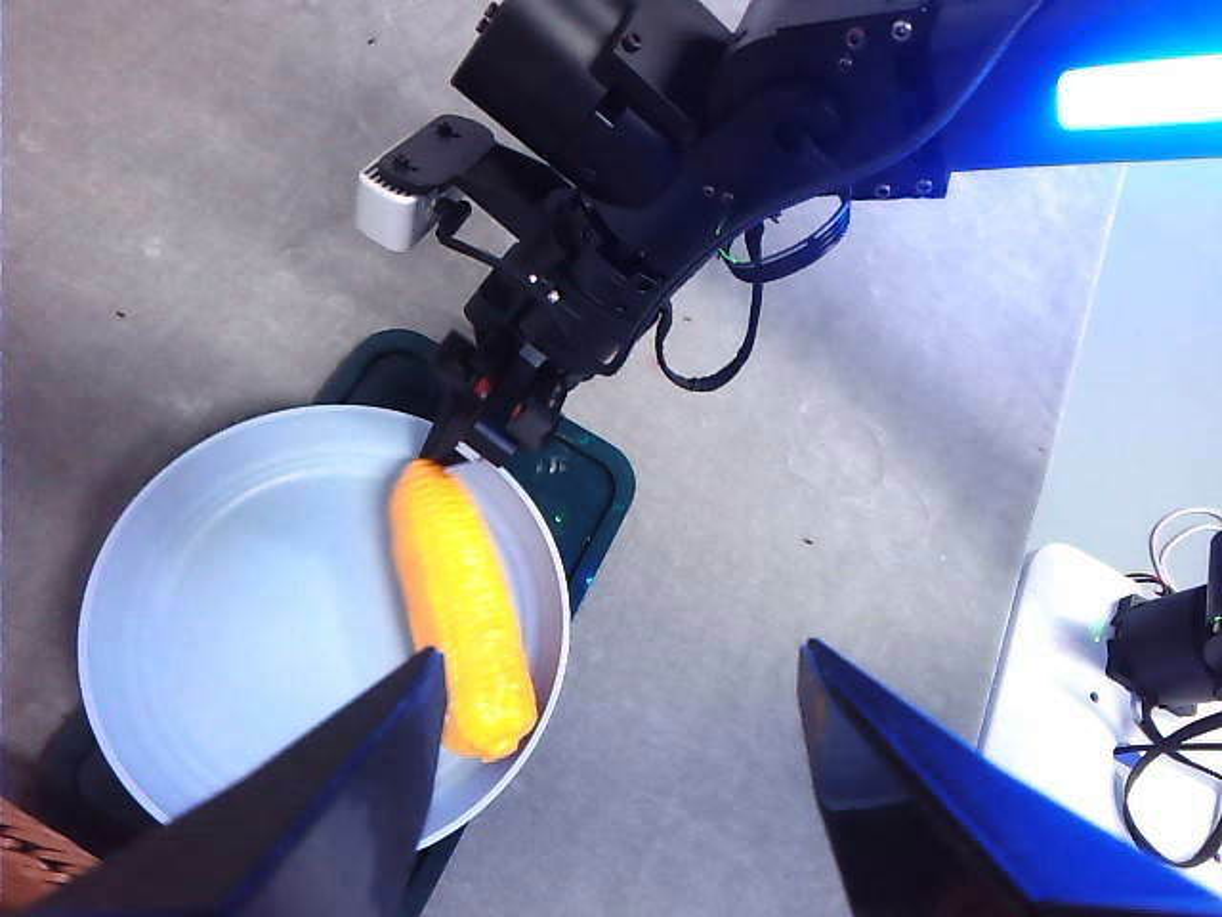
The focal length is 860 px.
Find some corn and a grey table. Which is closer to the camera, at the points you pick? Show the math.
Corn: at (463, 604), depth ≈ 38.1 cm
Grey table: at (193, 191), depth ≈ 47.2 cm
Compare the depths: 38.1 < 47.2
Closer to the camera: corn
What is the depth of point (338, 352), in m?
0.461
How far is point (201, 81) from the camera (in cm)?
49.8
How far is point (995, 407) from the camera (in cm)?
56.8
